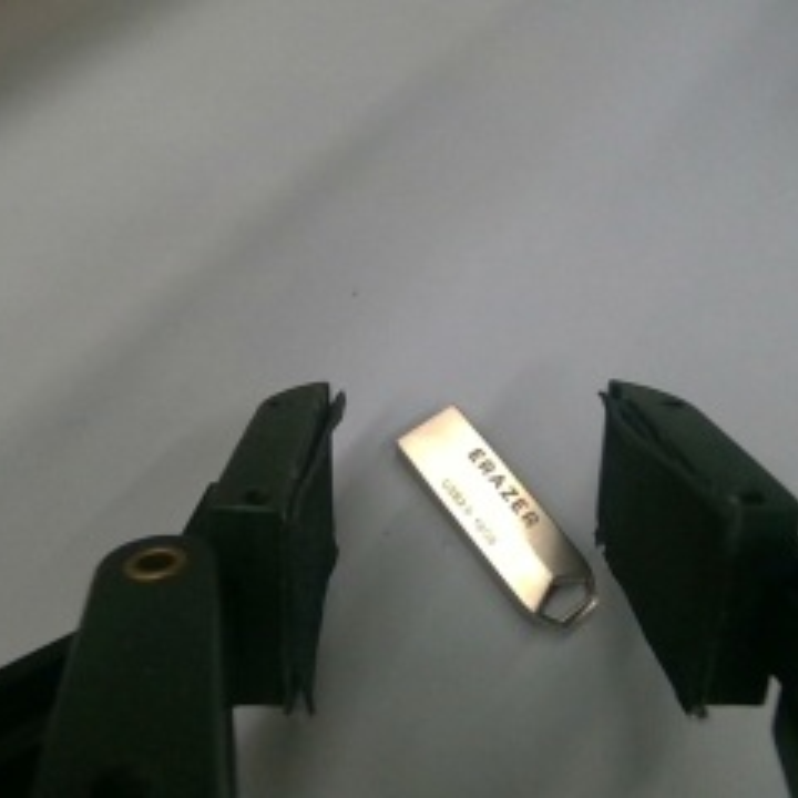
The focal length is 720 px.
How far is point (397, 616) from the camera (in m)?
0.107
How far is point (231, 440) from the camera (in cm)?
12.0
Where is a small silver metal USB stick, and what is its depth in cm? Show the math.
Location: (497, 510)
Opposite edges: (425, 424), (579, 616)
Apparent span = √((579 - 425)² + (616 - 424)²) = 246 px
Real span ≈ 3.8 cm
Distance = focal length · real span / apparent span = 720 · 3.8 / 246 = 11.1 cm
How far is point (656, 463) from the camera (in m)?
0.080
